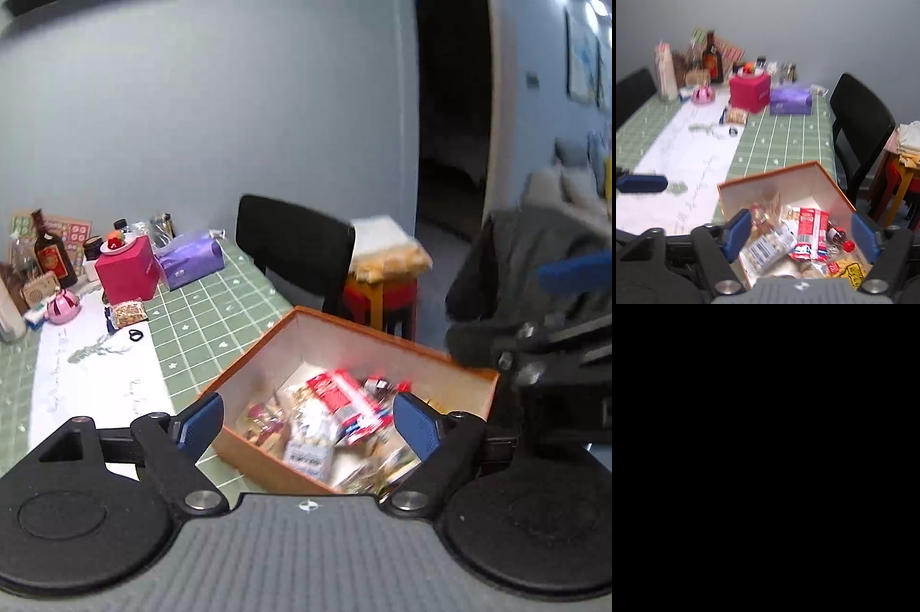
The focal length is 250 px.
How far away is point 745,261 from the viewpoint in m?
0.451

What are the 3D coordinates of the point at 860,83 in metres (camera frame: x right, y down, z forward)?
(0.325, -0.247, 0.836)

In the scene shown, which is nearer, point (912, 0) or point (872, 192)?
point (912, 0)

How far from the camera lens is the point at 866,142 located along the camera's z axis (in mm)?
708

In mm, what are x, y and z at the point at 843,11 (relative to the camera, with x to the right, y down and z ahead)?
(296, -592, 903)

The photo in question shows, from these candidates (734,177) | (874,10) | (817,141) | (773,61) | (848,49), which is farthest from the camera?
(773,61)

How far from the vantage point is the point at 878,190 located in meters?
1.145

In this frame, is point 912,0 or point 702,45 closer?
point 912,0

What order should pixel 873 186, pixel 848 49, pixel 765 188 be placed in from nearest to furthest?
1. pixel 765 188
2. pixel 848 49
3. pixel 873 186

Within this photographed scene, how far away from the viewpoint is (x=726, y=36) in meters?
1.044

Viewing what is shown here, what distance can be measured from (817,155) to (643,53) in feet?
3.451

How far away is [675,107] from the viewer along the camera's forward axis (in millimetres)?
983

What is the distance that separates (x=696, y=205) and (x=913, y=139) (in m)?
0.863

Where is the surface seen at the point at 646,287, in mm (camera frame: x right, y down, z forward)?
(-33, 35, 53)

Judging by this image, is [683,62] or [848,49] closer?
[848,49]

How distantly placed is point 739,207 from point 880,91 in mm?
913

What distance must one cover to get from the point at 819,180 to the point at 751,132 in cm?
35.8

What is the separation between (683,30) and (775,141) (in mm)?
744

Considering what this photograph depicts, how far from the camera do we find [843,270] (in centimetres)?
37.5

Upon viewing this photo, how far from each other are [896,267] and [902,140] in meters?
1.010

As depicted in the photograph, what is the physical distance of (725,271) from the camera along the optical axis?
0.215 ft

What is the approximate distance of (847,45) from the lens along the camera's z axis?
0.986 metres

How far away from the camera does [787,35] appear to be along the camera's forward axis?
3.300ft
